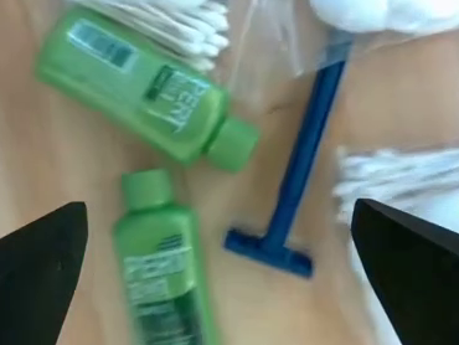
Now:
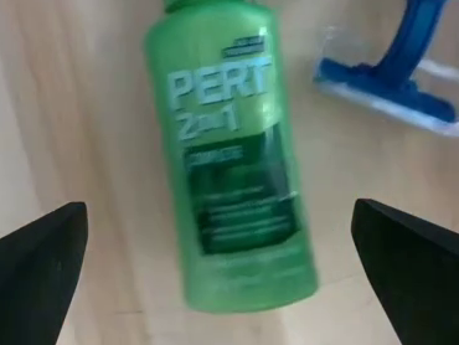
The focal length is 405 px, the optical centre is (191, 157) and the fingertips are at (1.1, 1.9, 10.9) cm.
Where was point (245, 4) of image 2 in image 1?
[173, 209]
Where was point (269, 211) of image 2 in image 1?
[189, 344]
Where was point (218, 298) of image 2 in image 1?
out of view
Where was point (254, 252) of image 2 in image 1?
out of view
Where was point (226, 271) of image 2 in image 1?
out of view
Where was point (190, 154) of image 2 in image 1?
[138, 308]
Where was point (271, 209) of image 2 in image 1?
[189, 342]
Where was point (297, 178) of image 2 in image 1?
[207, 318]
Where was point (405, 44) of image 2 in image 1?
[276, 227]
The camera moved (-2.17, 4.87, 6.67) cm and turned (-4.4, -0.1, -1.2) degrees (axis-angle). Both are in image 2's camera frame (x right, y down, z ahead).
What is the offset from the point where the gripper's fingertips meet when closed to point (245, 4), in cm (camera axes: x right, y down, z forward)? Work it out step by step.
Same point in image 1: (173, 209)
Lens distortion: small
With the camera's turn undone = (173, 209) rotated by (4.4, 0.1, 1.2) degrees = (173, 177)
Shift in y = 177 - 4 = 173 px
Pixels from centre = 177 - 157 = 20 px
Depth = (focal length · move down - pixels from centre · move ahead) / shift = (405 · 4.87 - 20 · 6.67) / 173 = (1972.35 - 133.4) / 173 = 1838.95 / 173 = 10.6 cm
Right of the camera = (x - centre x) · depth / focal length = (245 - 191) · 10.6 / 405 = 1.4 cm
Down from the camera = (y - centre y) · depth / focal length = (4 - 157) · 10.6 / 405 = -4.0 cm
From the fingertips = (right, down, depth) - fingertips = (1.4, -4.0, 10.6) - (1.1, 1.9, 10.9) = (0.3, -5.9, -0.3) cm
Between the fingers? no
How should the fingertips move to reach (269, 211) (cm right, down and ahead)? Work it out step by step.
Same point in image 1: (189, 344)
Lens distortion: small
With the camera's turn undone = (189, 344) rotated by (4.4, 0.1, 1.2) degrees = (186, 307)
Shift in y = 307 - 211 = 96 px
Pixels from centre = 307 - 157 = 150 px
Depth = (focal length · move down - pixels from centre · move ahead) / shift = (405 · 4.87 - 150 · 6.67) / 96 = (1972.35 - 1000.5) / 96 = 971.85 / 96 = 10.1 cm
Right of the camera = (x - centre x) · depth / focal length = (269 - 191) · 10.1 / 405 = 1.9 cm
Down from the camera = (y - centre y) · depth / focal length = (211 - 157) · 10.1 / 405 = 1.3 cm
From the fingertips = (right, down, depth) - fingertips = (1.9, 1.3, 10.1) - (1.1, 1.9, 10.9) = (0.8, -0.6, -0.8) cm
Between the fingers? yes
